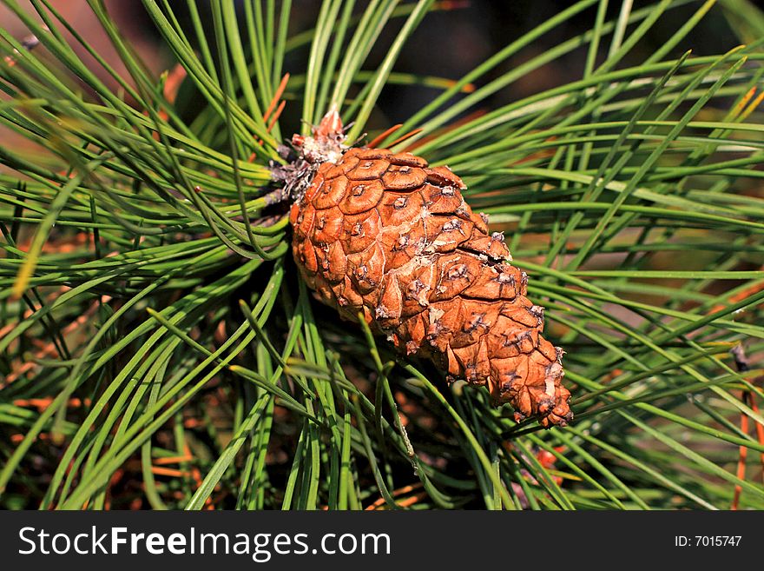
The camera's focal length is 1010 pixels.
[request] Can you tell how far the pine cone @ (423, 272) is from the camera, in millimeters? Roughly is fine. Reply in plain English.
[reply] Depth: 189 mm.
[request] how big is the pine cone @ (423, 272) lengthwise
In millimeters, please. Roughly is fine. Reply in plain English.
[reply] 73 mm, roughly.
